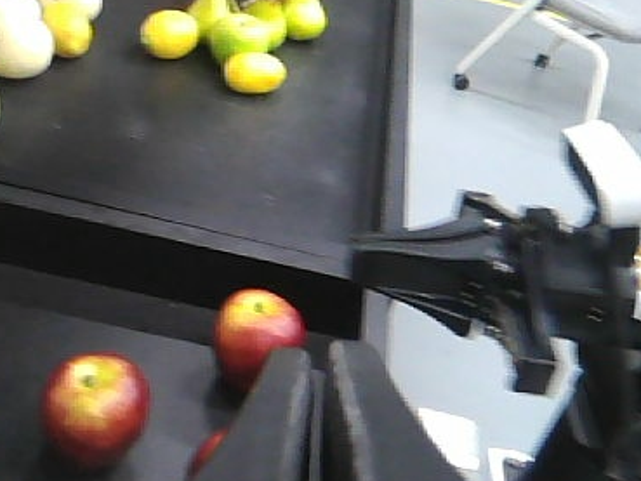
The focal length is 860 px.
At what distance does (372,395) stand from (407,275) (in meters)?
0.359

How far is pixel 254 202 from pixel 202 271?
0.618ft

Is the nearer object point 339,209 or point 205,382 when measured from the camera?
point 205,382

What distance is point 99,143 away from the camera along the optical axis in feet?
3.228

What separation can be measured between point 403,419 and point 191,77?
1098mm

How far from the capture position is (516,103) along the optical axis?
10.444 feet

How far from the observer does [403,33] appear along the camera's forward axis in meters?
1.197

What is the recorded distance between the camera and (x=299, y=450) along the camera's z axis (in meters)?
0.090

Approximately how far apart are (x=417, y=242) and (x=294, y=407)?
370 millimetres

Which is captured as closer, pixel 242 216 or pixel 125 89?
pixel 242 216

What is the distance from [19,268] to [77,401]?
0.771ft

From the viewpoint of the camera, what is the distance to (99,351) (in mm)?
741

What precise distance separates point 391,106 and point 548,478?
0.568m

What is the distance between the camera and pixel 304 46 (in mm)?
1293

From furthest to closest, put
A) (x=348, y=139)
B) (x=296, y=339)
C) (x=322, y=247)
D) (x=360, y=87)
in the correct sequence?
(x=360, y=87), (x=348, y=139), (x=322, y=247), (x=296, y=339)

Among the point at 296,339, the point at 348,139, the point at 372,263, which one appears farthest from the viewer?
the point at 348,139

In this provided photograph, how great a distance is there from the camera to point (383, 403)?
100 millimetres

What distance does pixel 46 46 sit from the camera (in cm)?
104.3

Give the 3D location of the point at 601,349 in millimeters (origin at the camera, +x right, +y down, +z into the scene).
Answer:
(164, 64, 511)

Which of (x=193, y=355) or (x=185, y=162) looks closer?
(x=193, y=355)

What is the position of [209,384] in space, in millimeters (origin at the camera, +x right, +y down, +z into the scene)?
(-94, 122, 740)

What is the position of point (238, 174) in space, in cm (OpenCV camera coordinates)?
(-9.4, -7.5, 98.6)

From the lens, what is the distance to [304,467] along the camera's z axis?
0.296ft
